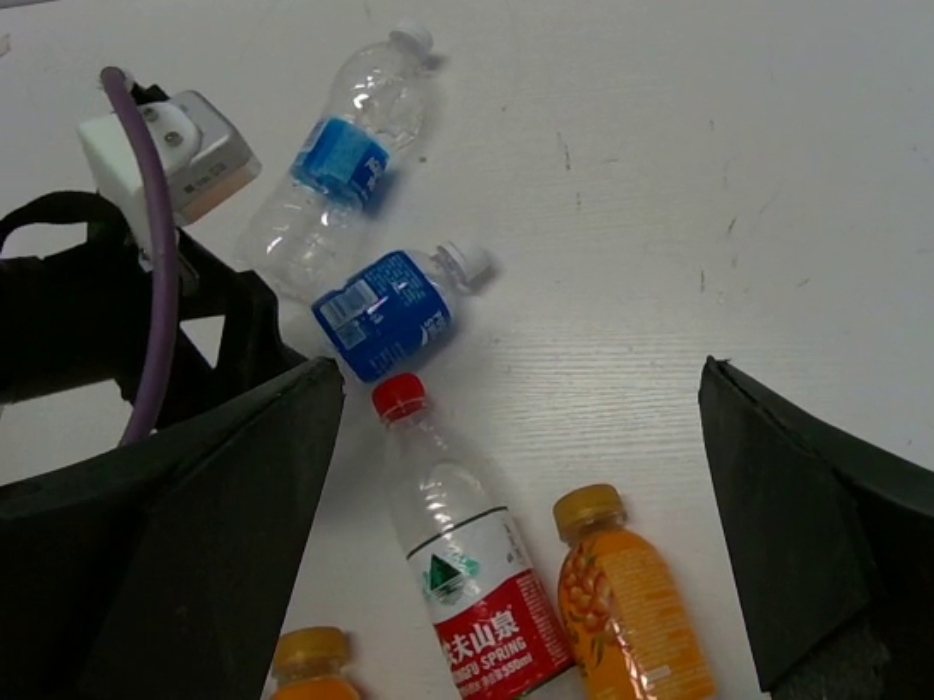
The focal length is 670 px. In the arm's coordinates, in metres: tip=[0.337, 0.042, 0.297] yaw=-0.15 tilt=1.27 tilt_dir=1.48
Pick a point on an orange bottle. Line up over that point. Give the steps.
Orange bottle: pixel (310, 656)
Where the gripper would land: (625, 492)
Gap right in the picture ≈ -0.178 m
Gap up in the picture ≈ -0.093 m
Picture right, in the arm's axes = (cos(yaw), sin(yaw)) = (cos(-0.15), sin(-0.15)) = (0.989, -0.149)
Picture up, in the arm's axes = (-sin(yaw), cos(yaw)) = (0.149, 0.989)
Move = gap right · picture right + gap up · picture up = -0.178 · (0.989, -0.149) + (-0.093) · (0.149, 0.989) = (-0.190, -0.065) m
Target = tip + move = (0.337, 0.042) + (-0.190, -0.065) = (0.147, -0.023) m
Length of the move = √((-0.190)² + (-0.065)²) = 0.201 m
Lined up to begin with (within 0.02 m)? 0.201 ≥ 0.02, so no
